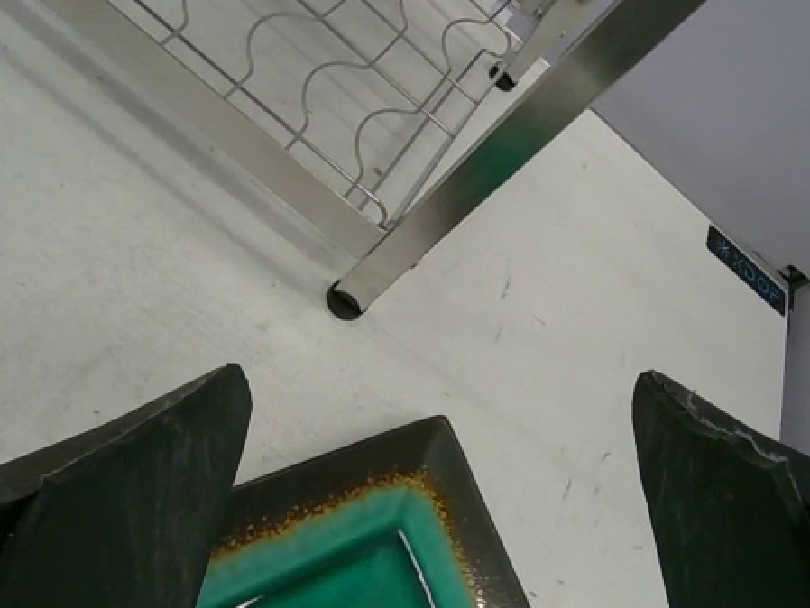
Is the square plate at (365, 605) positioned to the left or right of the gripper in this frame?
Left, judging by the image.

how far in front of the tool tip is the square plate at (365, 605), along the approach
About 0.017 meters.

